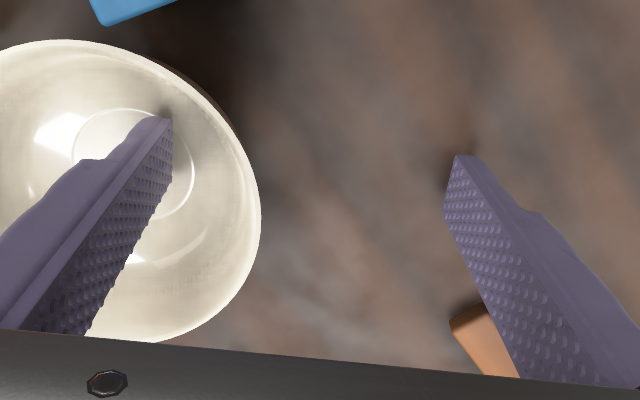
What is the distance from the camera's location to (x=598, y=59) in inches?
7.82

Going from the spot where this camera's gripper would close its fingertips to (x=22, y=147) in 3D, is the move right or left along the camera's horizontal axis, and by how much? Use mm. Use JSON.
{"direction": "left", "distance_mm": 102}

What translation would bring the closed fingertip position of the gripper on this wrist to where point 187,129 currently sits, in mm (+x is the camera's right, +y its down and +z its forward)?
(-44, -13, -5)

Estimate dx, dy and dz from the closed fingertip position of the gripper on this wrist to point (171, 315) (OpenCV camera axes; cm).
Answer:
(-5.0, 5.3, -0.7)

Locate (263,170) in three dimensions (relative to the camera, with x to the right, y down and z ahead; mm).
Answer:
(-22, -11, 219)

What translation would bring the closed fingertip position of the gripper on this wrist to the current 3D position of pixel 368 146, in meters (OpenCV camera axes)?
(0.021, -0.008, 0.006)

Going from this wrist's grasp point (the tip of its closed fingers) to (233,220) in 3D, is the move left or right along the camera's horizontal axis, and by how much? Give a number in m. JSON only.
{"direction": "left", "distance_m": 0.029}

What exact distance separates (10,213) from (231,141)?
96 mm

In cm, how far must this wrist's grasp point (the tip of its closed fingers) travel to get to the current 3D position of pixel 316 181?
1.3

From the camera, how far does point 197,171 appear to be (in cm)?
21.1

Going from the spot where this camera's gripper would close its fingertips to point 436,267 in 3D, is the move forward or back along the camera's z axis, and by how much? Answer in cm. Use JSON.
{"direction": "forward", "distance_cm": 2.7}

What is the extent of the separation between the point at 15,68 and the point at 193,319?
0.096 metres

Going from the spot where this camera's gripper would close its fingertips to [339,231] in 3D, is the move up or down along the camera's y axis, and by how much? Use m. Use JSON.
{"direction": "down", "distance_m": 0.025}

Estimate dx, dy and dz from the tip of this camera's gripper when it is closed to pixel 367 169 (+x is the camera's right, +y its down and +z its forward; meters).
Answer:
(0.021, 0.000, 0.010)

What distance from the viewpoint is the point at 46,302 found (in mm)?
102

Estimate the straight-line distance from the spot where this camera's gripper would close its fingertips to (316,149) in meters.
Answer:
0.010

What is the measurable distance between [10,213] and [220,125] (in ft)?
0.312

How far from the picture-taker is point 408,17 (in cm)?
19.4

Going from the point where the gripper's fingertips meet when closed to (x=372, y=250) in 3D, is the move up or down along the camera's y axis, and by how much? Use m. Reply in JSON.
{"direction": "down", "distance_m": 0.032}

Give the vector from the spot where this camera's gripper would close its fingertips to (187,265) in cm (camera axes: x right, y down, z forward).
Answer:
(-4.7, 3.7, 0.8)
